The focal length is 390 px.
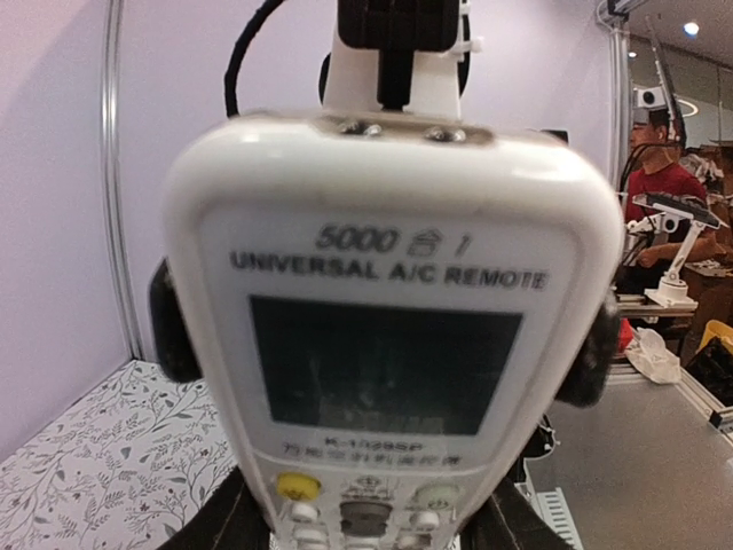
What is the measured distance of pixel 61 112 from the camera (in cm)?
55.9

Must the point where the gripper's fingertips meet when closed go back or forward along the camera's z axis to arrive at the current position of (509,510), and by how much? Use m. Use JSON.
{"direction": "back", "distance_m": 0.032}

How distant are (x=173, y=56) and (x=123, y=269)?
1.571 feet

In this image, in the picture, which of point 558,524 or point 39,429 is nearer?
point 558,524

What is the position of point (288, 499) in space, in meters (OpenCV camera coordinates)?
(-0.014, 0.042, 0.062)

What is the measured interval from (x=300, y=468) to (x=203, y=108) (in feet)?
2.541

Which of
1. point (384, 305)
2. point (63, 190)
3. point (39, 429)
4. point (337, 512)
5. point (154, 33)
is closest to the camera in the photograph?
point (384, 305)

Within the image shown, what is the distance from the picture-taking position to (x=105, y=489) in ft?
1.343

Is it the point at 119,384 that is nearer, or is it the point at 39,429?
the point at 39,429

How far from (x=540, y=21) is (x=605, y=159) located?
0.942ft

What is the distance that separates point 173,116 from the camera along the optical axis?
2.260 feet

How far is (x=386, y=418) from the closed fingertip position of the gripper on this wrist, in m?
0.056

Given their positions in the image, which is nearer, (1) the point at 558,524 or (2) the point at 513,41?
(1) the point at 558,524

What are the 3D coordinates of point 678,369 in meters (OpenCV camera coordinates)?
(0.678, 0.215, 0.633)

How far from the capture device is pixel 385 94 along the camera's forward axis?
0.169 metres

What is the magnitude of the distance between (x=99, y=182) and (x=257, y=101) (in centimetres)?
39.8

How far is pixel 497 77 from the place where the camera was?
2.016ft

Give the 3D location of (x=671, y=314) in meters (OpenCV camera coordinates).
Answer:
(0.974, 0.142, 0.965)

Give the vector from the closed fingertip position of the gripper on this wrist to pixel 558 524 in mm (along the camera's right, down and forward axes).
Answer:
(244, 267, 282)

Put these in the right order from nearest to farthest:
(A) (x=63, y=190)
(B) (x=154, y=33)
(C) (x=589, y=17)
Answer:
(C) (x=589, y=17) → (A) (x=63, y=190) → (B) (x=154, y=33)

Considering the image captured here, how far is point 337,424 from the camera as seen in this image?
4.9 centimetres

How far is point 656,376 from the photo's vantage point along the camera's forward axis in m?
0.644

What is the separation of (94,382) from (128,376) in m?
0.082

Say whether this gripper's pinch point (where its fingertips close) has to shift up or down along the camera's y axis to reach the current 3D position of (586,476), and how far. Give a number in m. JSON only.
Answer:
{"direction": "down", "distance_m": 0.247}

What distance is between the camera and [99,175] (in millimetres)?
698

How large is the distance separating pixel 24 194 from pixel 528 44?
94.2 centimetres

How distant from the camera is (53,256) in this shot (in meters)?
0.580
